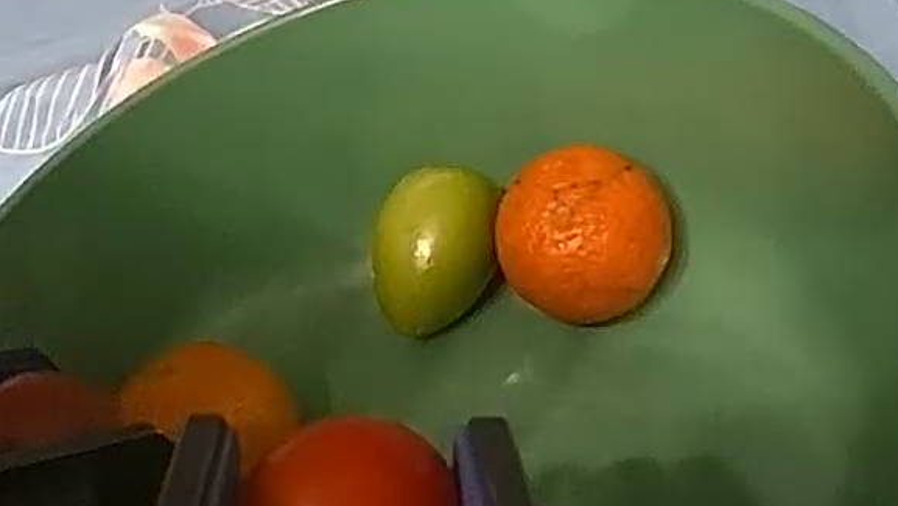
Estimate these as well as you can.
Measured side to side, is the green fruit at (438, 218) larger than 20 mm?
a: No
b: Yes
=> b
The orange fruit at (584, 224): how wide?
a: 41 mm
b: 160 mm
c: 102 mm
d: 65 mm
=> a
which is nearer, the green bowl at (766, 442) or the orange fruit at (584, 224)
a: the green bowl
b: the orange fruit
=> a
